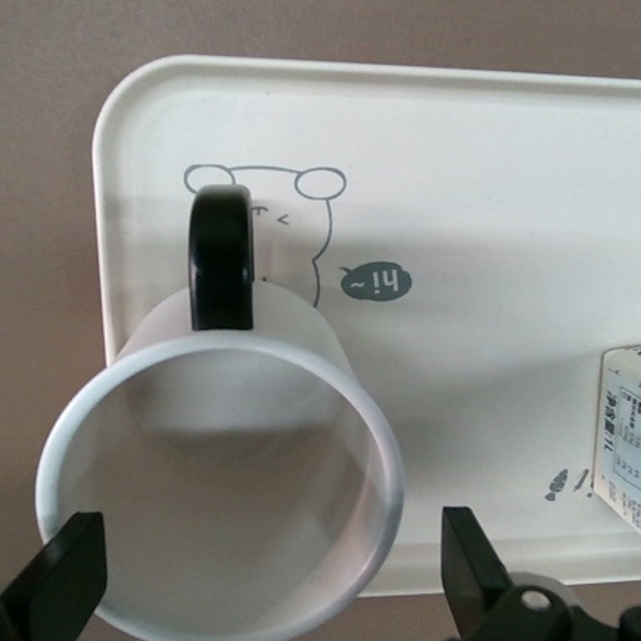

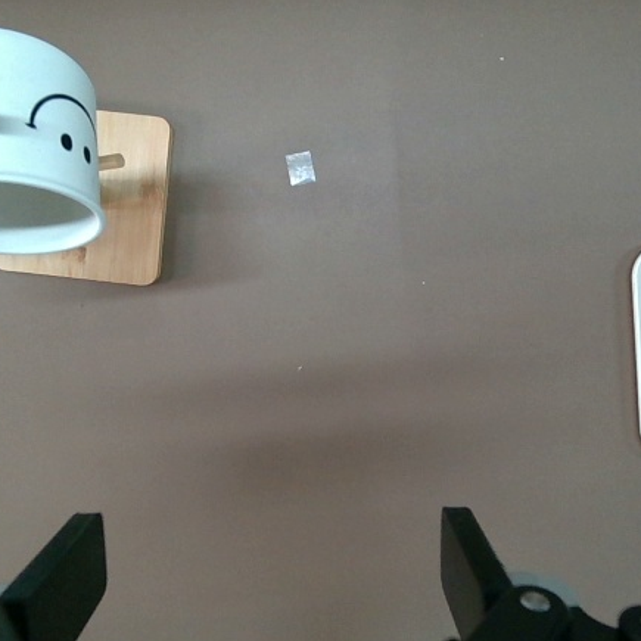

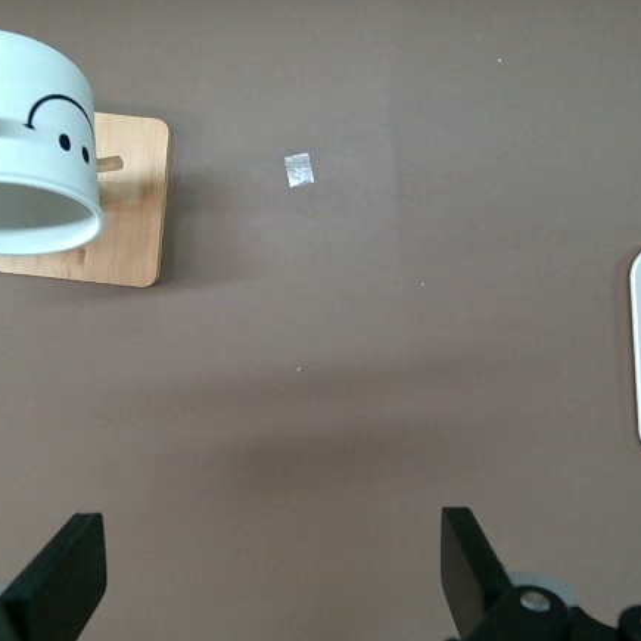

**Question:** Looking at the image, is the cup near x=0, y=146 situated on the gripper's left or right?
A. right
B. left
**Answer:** B. left

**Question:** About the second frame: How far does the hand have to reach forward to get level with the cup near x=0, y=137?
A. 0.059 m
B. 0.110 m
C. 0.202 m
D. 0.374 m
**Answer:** B. 0.110 m

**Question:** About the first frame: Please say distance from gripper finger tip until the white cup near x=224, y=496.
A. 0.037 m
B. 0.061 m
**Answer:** B. 0.061 m

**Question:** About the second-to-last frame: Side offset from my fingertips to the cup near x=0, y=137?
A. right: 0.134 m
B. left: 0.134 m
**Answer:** B. left: 0.134 m

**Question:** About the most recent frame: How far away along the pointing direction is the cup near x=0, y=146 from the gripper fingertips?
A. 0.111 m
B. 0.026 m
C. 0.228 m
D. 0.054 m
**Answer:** A. 0.111 m

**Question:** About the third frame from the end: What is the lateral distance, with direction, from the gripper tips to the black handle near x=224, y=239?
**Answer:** Left: 0.012 m

